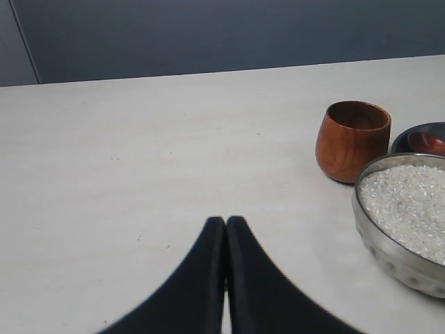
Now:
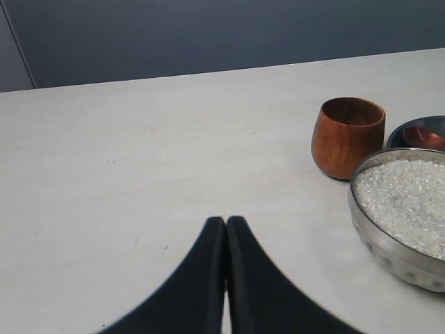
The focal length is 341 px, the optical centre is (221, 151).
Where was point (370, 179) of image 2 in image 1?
[375, 184]
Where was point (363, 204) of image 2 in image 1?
[368, 208]
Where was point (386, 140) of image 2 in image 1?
[391, 145]
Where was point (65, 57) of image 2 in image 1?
[70, 53]
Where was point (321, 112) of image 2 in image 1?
[327, 115]
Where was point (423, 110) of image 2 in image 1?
[427, 116]
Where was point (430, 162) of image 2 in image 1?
[435, 168]
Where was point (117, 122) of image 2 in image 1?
[122, 119]
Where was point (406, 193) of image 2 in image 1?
[410, 198]
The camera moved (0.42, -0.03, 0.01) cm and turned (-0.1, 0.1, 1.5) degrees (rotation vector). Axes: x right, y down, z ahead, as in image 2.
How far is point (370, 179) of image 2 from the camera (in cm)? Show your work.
In image 1: (375, 184)
Lens distortion: small
With the camera's turn undone = (375, 184) rotated by (0.1, -0.1, -1.5) degrees = (375, 179)
Shift in x = 375 - 370 = 5 px, too small to triangulate
Estimated depth ≈ 31.1 cm
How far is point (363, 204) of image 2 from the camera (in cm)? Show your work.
In image 1: (368, 208)
Lens distortion: small
With the camera's turn undone = (368, 208) rotated by (0.1, -0.1, -1.5) degrees = (369, 203)
Shift in x = 369 - 363 = 6 px, too small to triangulate
Estimated depth ≈ 28.3 cm
